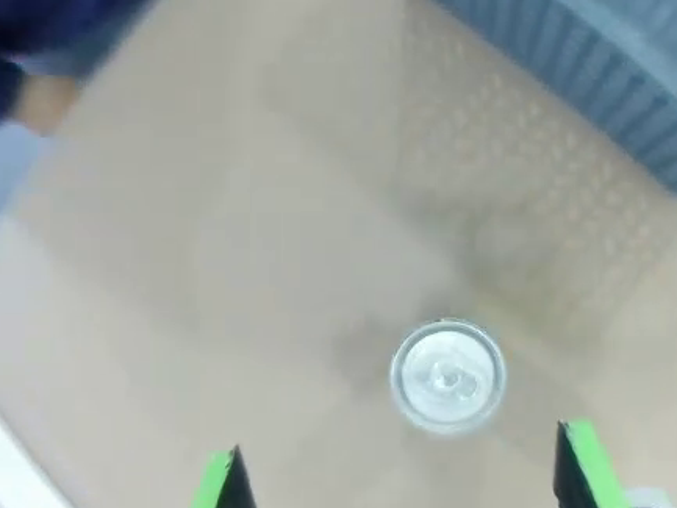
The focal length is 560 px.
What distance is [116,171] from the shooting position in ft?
1.491

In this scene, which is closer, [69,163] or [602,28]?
[602,28]

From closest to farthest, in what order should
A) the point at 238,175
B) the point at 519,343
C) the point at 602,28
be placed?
1. the point at 602,28
2. the point at 519,343
3. the point at 238,175

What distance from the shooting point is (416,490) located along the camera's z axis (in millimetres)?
391

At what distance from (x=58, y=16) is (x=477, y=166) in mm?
406

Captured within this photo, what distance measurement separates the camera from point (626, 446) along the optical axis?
1.198 feet

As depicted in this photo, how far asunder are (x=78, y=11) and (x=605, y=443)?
23.26 inches

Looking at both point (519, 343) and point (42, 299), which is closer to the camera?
point (519, 343)

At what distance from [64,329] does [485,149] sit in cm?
37.7

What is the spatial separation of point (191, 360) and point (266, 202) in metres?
0.136

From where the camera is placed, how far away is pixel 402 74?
1.364 feet

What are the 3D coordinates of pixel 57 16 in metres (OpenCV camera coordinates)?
(-0.268, -0.226, 0.460)

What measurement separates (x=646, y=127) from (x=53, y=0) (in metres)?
0.495

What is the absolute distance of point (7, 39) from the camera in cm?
44.9

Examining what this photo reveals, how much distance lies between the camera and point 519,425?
1.252 feet

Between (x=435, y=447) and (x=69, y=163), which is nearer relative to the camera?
(x=435, y=447)

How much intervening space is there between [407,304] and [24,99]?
41.3 cm

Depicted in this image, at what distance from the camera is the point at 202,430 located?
0.423m

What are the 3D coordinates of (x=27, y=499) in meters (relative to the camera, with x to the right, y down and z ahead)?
(-0.299, 0.224, 0.444)

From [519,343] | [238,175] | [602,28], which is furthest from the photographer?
[238,175]

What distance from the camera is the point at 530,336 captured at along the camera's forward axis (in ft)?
1.265

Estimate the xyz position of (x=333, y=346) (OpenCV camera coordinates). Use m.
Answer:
(-0.004, 0.067, 0.410)

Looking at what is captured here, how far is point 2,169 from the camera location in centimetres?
152.1
